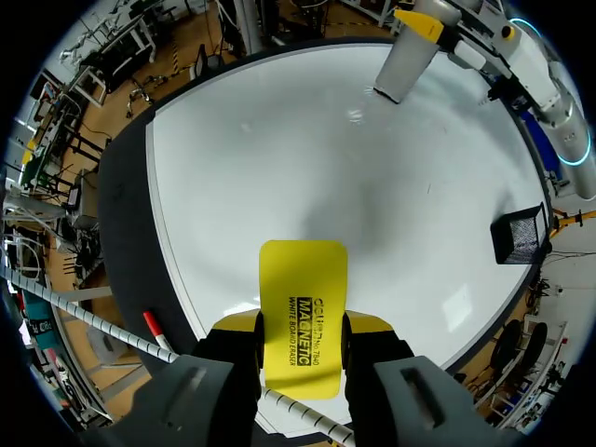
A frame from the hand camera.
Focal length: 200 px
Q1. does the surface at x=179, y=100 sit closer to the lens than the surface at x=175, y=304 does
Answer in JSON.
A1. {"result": false}

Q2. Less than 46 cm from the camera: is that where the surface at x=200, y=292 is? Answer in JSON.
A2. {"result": true}

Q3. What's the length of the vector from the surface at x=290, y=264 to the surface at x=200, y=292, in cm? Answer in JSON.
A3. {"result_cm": 16.1}

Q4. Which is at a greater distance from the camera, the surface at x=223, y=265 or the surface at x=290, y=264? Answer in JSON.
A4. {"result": "surface at x=223, y=265"}

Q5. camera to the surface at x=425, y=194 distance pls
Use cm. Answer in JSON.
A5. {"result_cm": 21.4}

